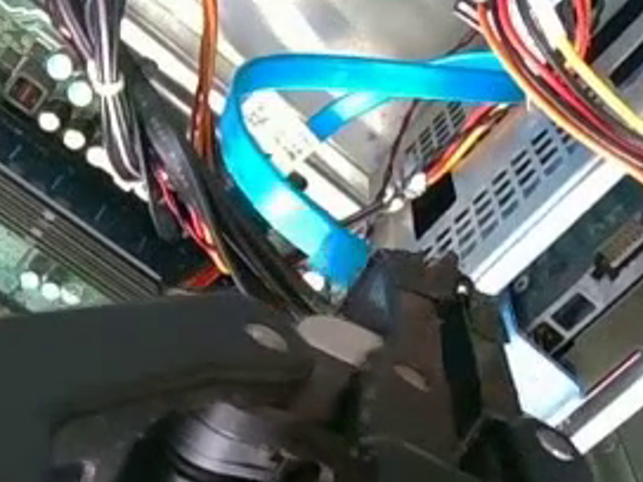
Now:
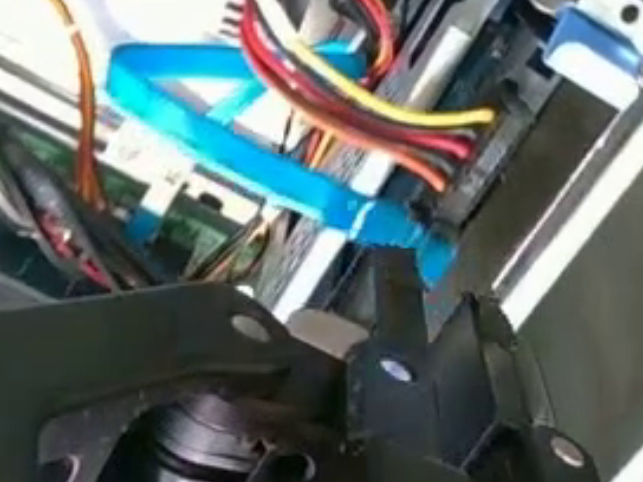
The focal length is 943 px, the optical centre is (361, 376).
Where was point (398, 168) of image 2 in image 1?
[622, 185]
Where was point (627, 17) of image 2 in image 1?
out of view
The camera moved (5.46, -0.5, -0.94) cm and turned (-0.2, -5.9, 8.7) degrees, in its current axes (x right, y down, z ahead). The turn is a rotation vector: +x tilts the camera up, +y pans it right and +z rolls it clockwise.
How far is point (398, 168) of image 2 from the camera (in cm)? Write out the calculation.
In image 1: (622, 185)
Lens distortion: small
Corrected for the turn = (622, 185) rotated by (0.2, 5.9, -8.7) degrees = (696, 129)
Shift in x = 696 - 398 = 298 px
Pixels from centre = 696 - 361 = 335 px
Depth = (focal length * move right - pixels from centre * move ahead) / shift = (943 * 5.46 - 335 * (-0.94)) / 298 = (5148.78 - (-314.9)) / 298 = 5463.68 / 298 = 18.3 cm
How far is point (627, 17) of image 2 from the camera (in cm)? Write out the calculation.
In image 1: out of view, so can't triangulate
Depth: about 15.7 cm
